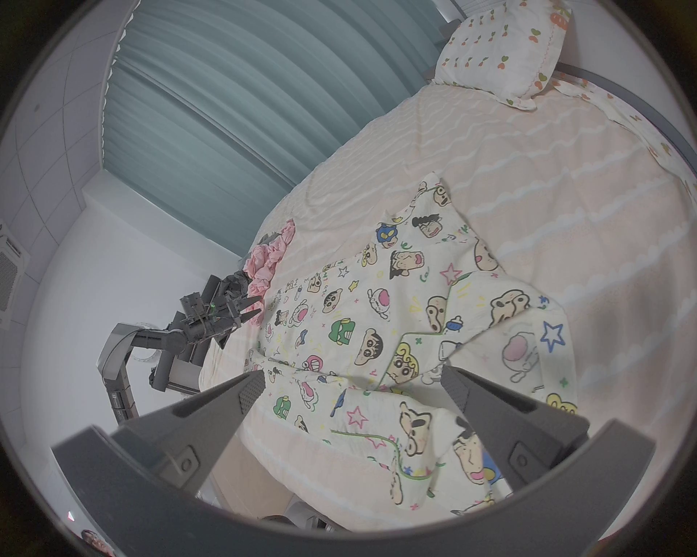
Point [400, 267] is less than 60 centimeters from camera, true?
Yes

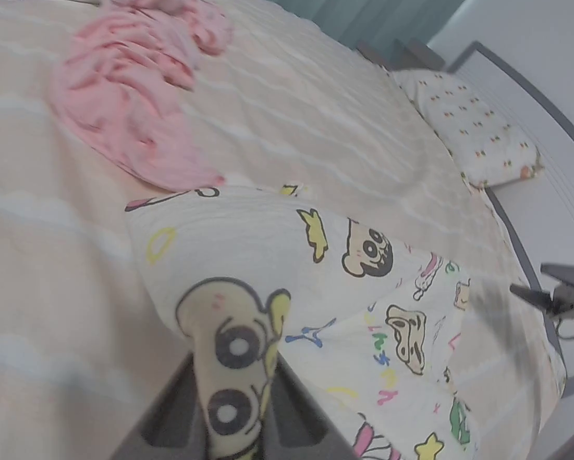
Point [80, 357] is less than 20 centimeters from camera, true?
Yes

